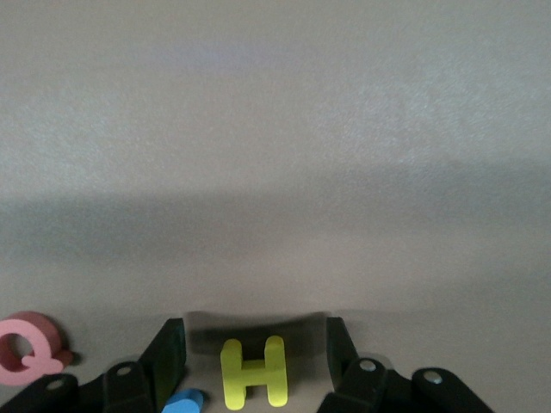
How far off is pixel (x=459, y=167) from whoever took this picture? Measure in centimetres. roughly 15.2cm
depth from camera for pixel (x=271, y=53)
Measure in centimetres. roughly 14.6cm
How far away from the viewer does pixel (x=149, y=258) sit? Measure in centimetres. roughly 15.6cm
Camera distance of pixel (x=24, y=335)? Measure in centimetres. roughly 15.1cm
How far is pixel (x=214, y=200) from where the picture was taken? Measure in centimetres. roughly 15.3cm
